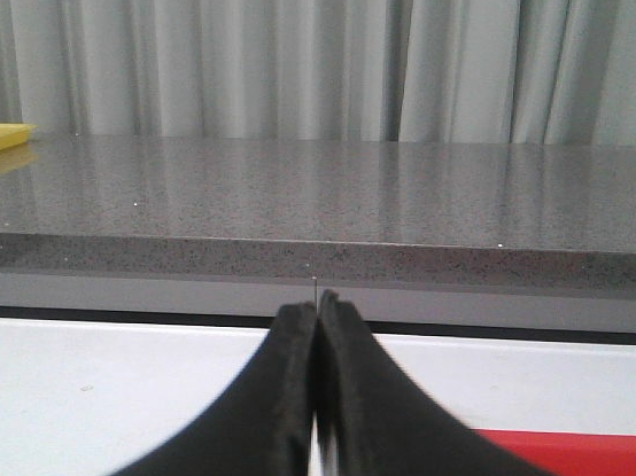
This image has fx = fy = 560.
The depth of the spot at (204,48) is 1128 millimetres.
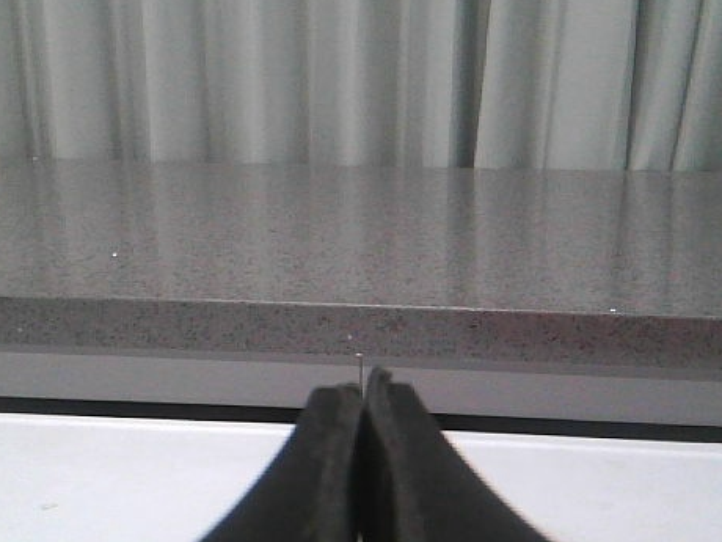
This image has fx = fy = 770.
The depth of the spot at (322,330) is 561 millimetres.
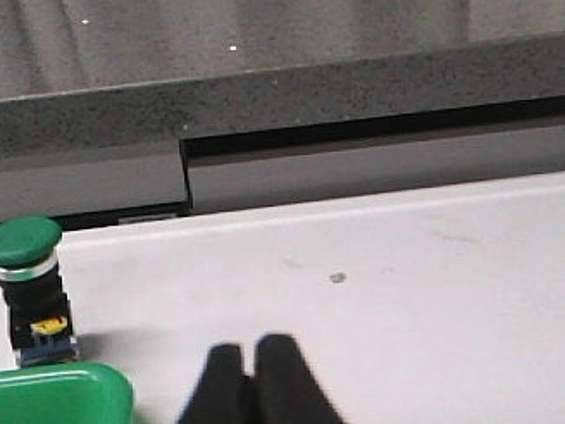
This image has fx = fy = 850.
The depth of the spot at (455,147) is 557 millimetres.
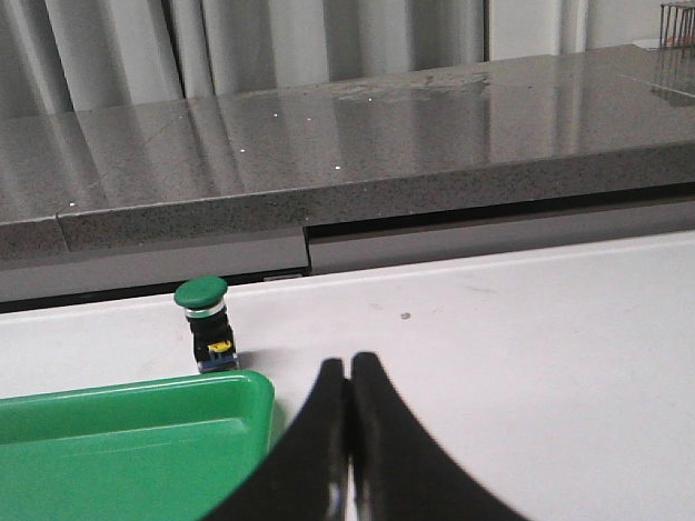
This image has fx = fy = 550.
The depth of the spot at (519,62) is 1014 millimetres.
